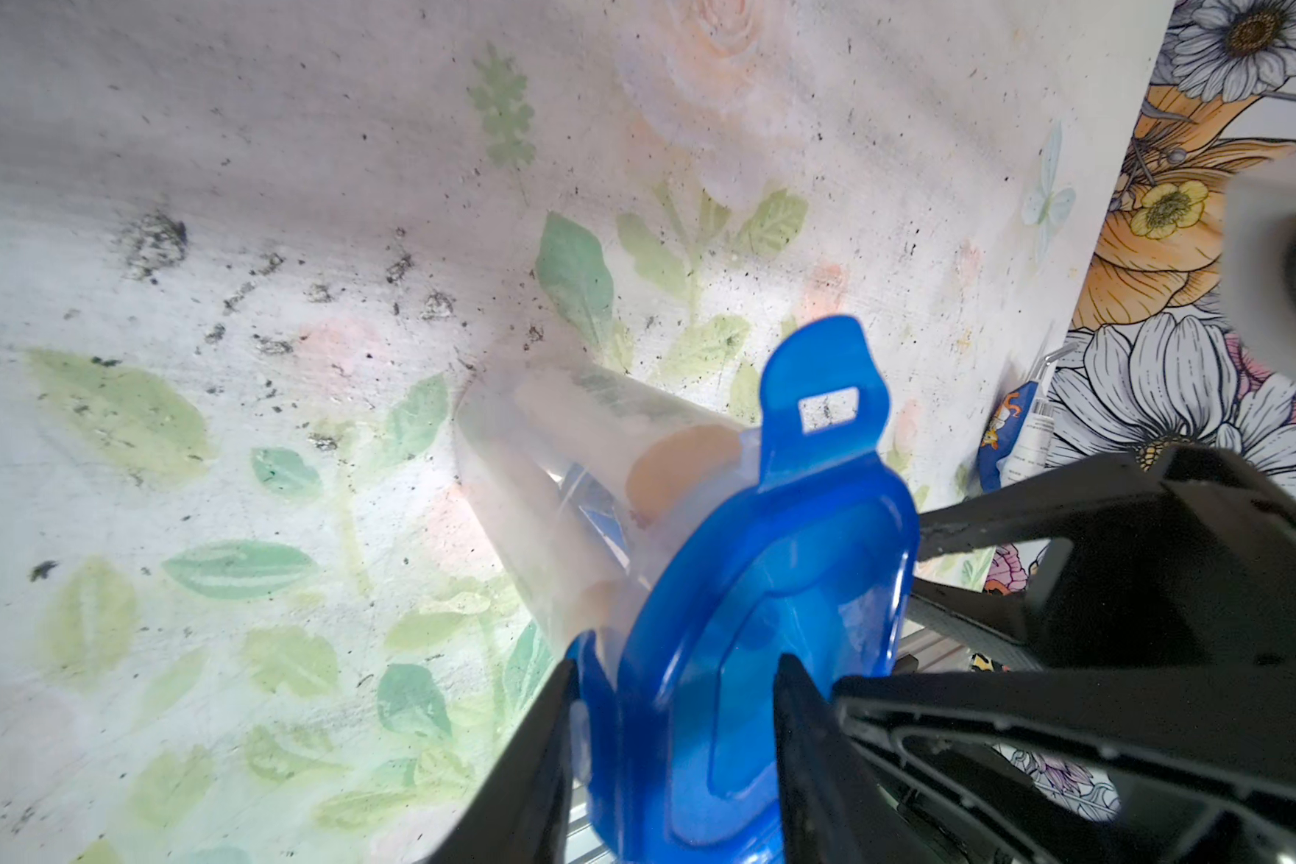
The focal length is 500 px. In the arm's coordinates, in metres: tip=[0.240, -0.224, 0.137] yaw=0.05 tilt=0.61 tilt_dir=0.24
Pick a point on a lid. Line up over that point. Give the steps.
Lid: at (756, 591)
Where the gripper would land: (683, 688)
Gap right in the image ≈ 0.012 m
Gap up in the image ≈ 0.020 m
Image right, in the arm's axes = (cos(yaw), sin(yaw)) = (cos(0.05), sin(0.05)) = (0.999, 0.050)
Image up, in the arm's axes = (-sin(yaw), cos(yaw)) = (-0.050, 0.999)
Move = gap right * image right + gap up * image up = 0.012 * (0.999, 0.050) + 0.020 * (-0.050, 0.999) = (0.011, 0.021) m
Goal = tip + move = (0.240, -0.224) + (0.011, 0.021) = (0.251, -0.203) m
Distance to move = sqrt(0.011^2 + 0.021^2) = 0.024 m
Lined up before moving (within 0.02 m)? 0.024 >= 0.02, so no
